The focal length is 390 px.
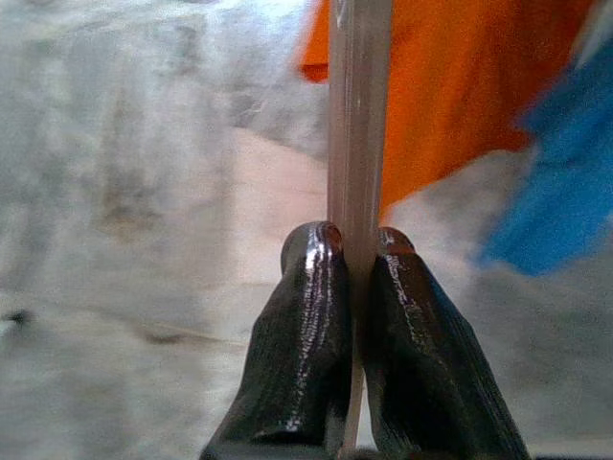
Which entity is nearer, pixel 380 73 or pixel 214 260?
pixel 380 73

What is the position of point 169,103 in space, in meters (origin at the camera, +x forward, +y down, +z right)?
(1.010, -0.321, -0.352)

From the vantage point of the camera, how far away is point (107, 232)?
870 mm

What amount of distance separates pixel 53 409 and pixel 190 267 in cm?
38.5

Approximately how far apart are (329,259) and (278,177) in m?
0.83

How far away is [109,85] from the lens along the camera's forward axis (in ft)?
3.45

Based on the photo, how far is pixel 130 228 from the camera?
87.0cm

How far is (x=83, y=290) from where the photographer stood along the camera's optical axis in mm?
833

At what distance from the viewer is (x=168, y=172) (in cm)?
91.9

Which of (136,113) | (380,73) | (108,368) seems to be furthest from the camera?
(136,113)

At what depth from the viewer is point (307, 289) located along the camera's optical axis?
2.68 inches

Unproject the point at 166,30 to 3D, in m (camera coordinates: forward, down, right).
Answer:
(1.137, -0.573, -0.405)

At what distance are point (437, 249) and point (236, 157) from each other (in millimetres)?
496

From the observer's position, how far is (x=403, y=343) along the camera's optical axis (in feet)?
0.20

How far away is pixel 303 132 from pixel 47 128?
65.6 cm

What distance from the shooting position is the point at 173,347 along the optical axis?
0.78 metres
